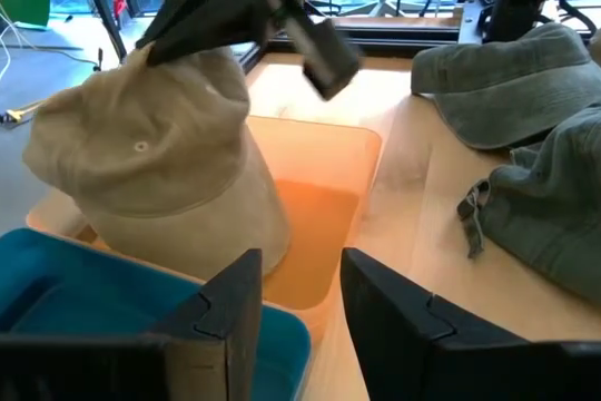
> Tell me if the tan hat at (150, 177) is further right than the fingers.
no
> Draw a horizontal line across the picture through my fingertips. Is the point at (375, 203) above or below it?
In the picture, the point at (375, 203) is above the fingertips.
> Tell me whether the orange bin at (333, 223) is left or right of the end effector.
Going by the photo, right.
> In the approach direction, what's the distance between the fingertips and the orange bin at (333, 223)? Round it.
Roughly 21 cm.
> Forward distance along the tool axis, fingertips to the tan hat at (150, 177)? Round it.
Estimated 12 cm.
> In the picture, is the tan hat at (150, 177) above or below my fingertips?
In the picture, the tan hat at (150, 177) is above the fingertips.
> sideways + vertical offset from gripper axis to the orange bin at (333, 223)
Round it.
You'd move 5 cm to the right and 7 cm down.
